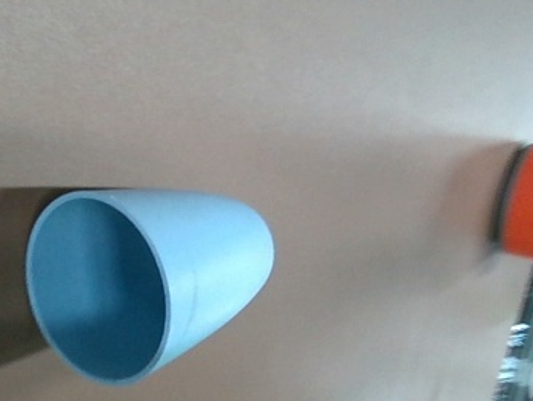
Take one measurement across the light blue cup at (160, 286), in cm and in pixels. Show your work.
True size ≈ 10.9 cm
Endpoints: (28, 286), (262, 286)
Size in pixels = 262 − 28 = 234 px
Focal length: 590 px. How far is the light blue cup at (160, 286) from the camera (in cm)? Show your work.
Distance = focal length × true size / size in pixels = 590 × 10.9 / 234 = 27.5 cm
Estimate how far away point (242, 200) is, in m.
0.37
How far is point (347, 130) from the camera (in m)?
0.46
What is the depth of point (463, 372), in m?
1.04
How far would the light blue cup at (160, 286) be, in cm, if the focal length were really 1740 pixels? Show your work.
Distance = focal length × true size / size in pixels = 1740 × 10.9 / 234 = 81.1 cm
